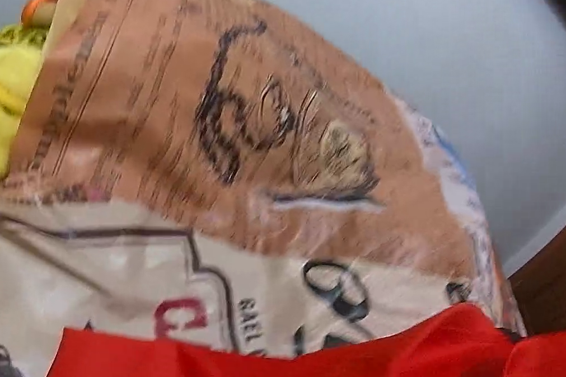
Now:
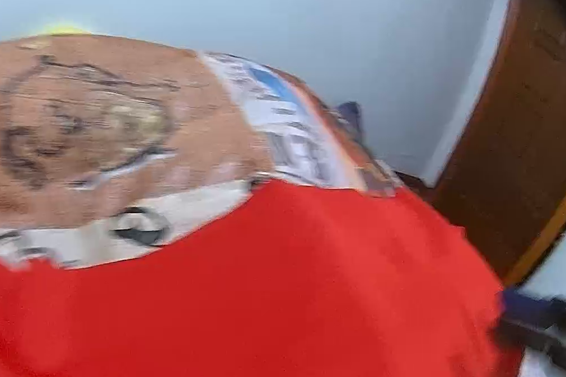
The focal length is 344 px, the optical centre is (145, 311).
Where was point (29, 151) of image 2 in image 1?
[234, 130]
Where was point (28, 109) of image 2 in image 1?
[252, 77]
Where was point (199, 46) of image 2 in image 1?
hidden
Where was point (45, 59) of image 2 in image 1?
[259, 22]
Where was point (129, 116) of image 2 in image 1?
[342, 137]
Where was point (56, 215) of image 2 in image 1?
[239, 228]
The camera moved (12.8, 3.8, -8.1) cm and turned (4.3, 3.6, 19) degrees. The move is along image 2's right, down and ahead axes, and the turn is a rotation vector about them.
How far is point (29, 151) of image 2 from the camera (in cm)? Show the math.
Same point in image 1: (234, 130)
Lens distortion: too large to triangulate
Depth ~ 31.9 cm
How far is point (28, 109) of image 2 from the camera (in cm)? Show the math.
Same point in image 1: (252, 77)
Lens distortion: too large to triangulate
Depth ~ 30.5 cm
